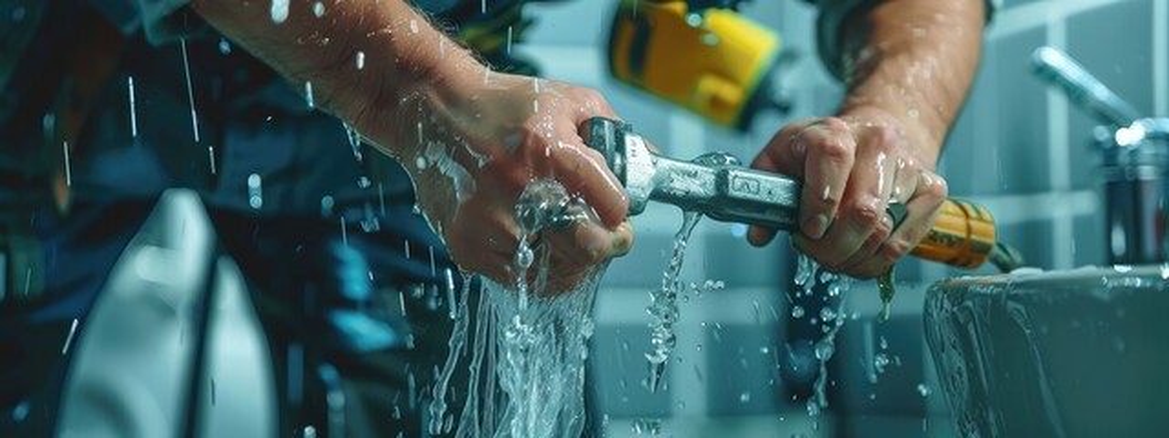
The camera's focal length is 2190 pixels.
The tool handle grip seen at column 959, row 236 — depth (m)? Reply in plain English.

The depth is 1.29 m.

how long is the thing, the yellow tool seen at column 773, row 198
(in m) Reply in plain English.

close to 0.24 m

